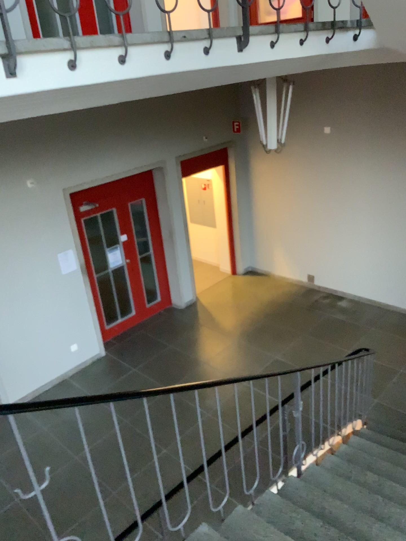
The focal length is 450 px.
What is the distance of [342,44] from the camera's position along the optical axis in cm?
324

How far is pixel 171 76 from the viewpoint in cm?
251

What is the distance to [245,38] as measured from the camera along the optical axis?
274cm

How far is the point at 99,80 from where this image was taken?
2191 mm

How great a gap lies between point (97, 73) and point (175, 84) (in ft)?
2.08

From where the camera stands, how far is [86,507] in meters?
4.08

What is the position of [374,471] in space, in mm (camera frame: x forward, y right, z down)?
(3506, 1332, 1599)

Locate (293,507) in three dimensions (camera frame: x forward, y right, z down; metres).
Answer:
(2.81, 0.57, 1.51)

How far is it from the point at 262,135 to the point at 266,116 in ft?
0.71

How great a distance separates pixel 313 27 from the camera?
10.2 ft

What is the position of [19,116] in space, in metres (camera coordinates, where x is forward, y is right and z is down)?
(2.19, -0.89, -0.72)

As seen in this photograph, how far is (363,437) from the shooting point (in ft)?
13.6

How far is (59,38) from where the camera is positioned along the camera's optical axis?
1.98 metres

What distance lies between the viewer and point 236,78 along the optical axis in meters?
3.04
